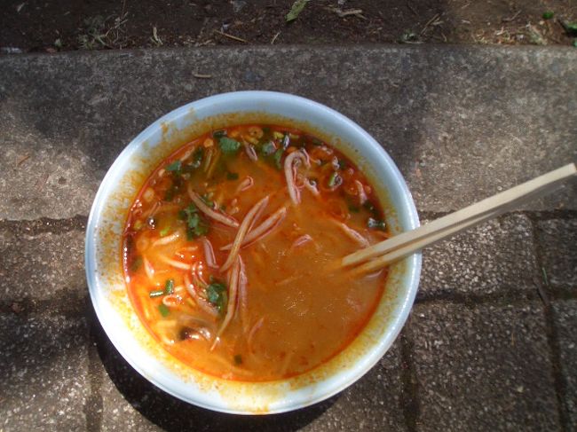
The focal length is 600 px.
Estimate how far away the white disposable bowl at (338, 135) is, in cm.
35.6
